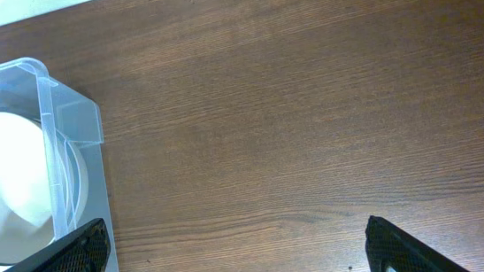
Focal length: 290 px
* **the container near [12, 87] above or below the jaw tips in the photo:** above
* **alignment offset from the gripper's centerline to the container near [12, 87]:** 289 mm to the left, then 34 mm down
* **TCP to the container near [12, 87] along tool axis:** 289 mm
